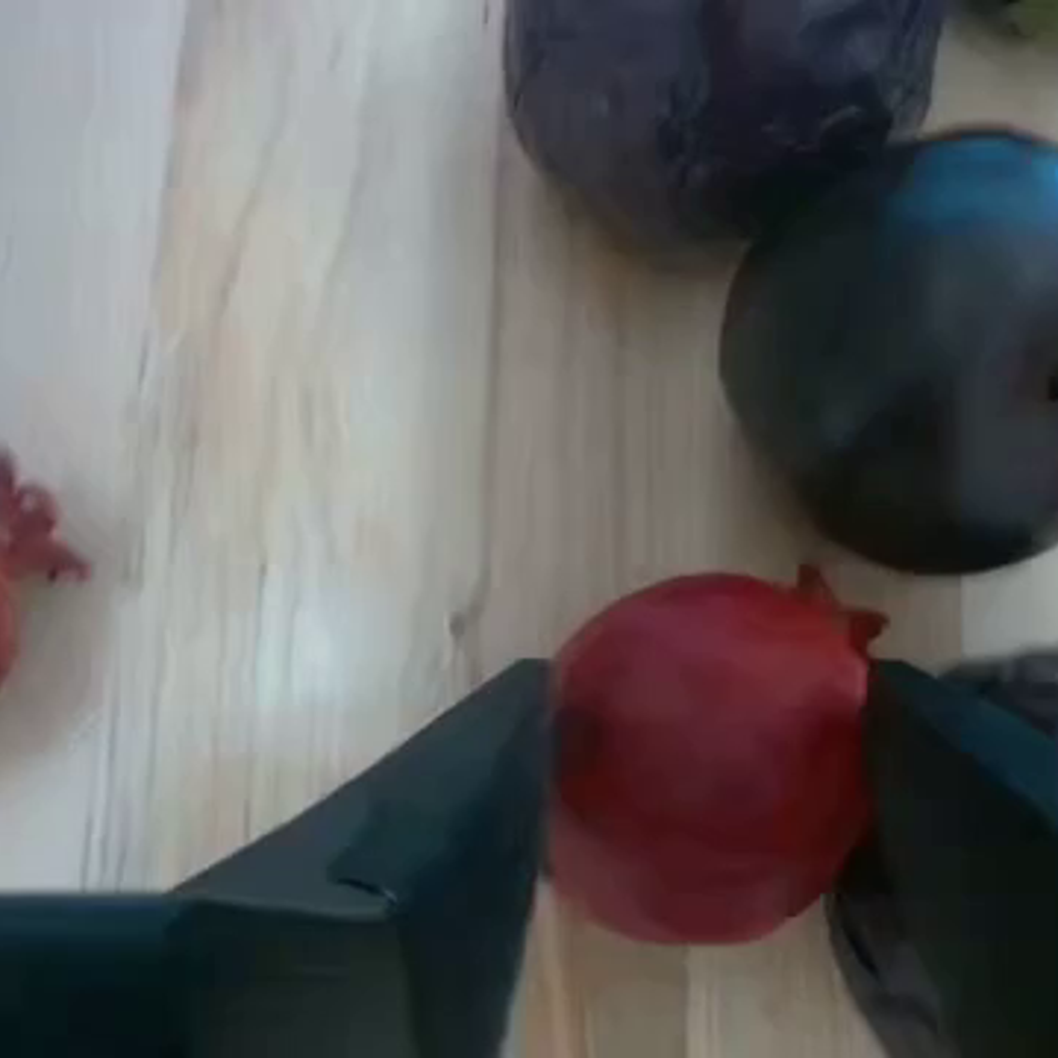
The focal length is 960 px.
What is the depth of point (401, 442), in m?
0.144
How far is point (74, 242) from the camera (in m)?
0.145
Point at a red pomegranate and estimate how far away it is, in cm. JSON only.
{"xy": [700, 753], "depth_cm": 10.6}
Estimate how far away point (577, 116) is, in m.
0.124
